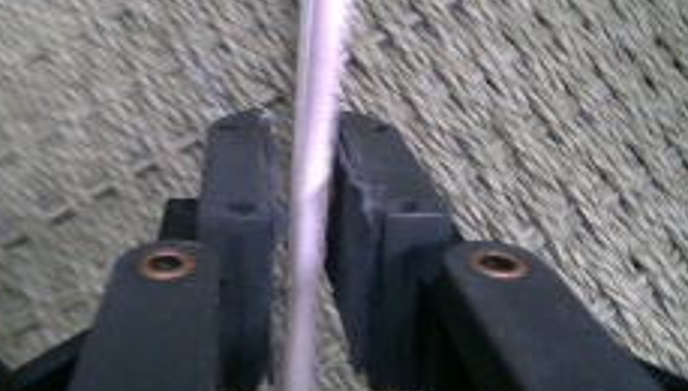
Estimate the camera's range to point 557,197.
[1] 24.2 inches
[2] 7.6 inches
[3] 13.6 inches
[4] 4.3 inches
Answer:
2
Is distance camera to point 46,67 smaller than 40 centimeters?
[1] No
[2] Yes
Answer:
2
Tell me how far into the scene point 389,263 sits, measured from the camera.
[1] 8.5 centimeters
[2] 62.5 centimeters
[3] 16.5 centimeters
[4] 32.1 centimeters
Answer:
1
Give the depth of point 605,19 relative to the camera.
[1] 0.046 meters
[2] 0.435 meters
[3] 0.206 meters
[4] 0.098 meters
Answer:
3
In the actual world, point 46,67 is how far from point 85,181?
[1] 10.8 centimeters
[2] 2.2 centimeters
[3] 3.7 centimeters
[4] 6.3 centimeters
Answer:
3
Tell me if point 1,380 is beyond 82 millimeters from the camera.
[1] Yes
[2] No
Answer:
2
